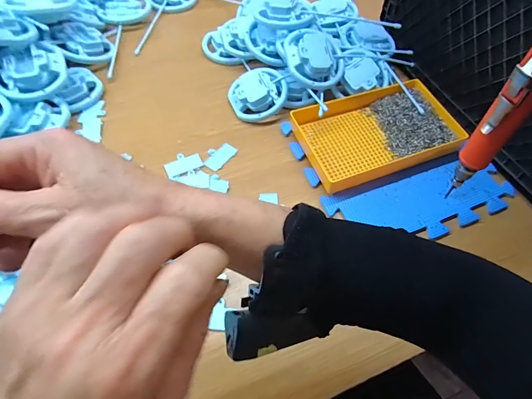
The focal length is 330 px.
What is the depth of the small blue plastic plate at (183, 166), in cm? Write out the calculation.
Endpoints: (164, 170), (200, 157)
Real size ≈ 5.7 cm
Size in the image = √((200 - 164)² + (170 - 157)²) = 38 px
Distance = focal length × real size / size in the image = 330 × 5.7 / 38 = 49.5 cm
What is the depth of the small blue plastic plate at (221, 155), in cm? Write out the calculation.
Endpoints: (206, 167), (230, 145)
Real size ≈ 5.1 cm
Size in the image = √((230 - 206)² + (167 - 145)²) = 33 px
Distance = focal length × real size / size in the image = 330 × 5.1 / 33 = 51.0 cm
